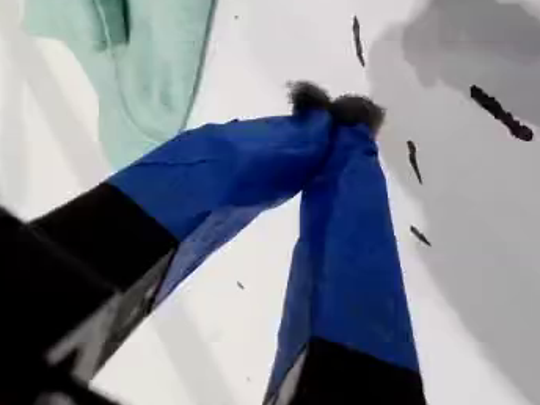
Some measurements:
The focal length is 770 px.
Estimate depth: the surface at 69,33.
11.8 in
Which is farther out, the surface at 310,101 or the surface at 267,256?
The surface at 267,256
So how far away from us is the surface at 507,96 in this picture?
6.4 in
please estimate depth for the surface at 459,22
6.6 in
